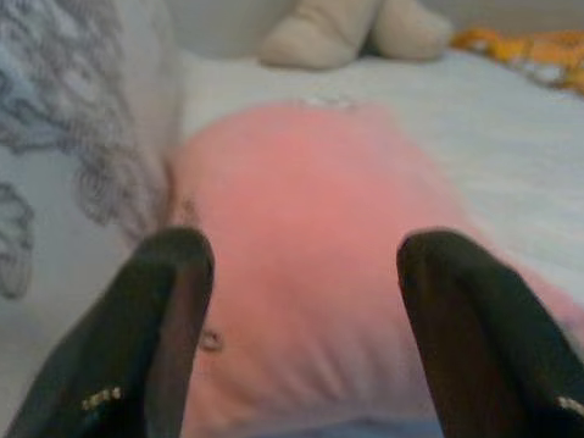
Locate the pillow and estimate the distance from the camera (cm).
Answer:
(323, 278), 27.7 cm

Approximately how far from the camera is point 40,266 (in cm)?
19.9

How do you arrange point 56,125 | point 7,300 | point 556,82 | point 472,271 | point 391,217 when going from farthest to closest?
point 556,82 → point 391,217 → point 56,125 → point 7,300 → point 472,271

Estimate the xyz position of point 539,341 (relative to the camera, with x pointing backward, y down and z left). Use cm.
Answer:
(-6.5, 1.6, -3.2)

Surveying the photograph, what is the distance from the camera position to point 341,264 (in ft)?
0.923

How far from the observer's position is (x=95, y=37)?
0.351 metres

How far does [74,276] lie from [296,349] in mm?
120

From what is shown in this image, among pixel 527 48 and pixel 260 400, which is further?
pixel 527 48

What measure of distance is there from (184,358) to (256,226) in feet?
0.732

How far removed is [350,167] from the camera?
1.183 feet

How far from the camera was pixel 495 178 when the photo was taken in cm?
67.6

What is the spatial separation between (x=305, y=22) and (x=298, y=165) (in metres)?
0.856

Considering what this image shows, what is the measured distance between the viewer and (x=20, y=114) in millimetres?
213

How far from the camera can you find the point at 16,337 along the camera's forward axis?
0.174 m

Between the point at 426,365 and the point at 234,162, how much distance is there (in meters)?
0.295

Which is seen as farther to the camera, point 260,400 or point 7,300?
point 260,400

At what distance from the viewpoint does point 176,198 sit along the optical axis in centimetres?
38.4

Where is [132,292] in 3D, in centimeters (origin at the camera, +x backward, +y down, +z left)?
(-7.1, 1.1, 2.3)
